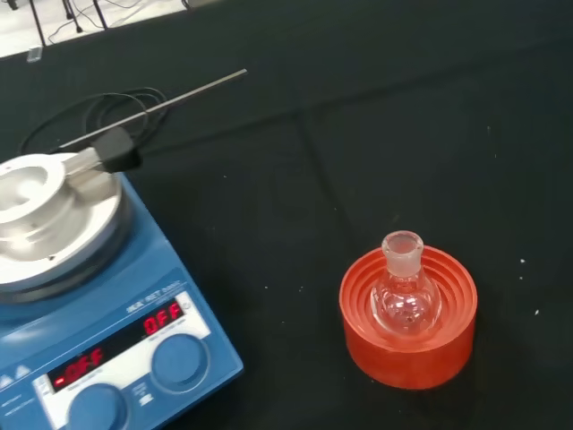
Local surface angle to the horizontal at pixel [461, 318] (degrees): 34°
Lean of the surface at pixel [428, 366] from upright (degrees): 2°
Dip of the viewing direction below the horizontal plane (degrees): 46°
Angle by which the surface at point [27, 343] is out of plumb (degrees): 77°
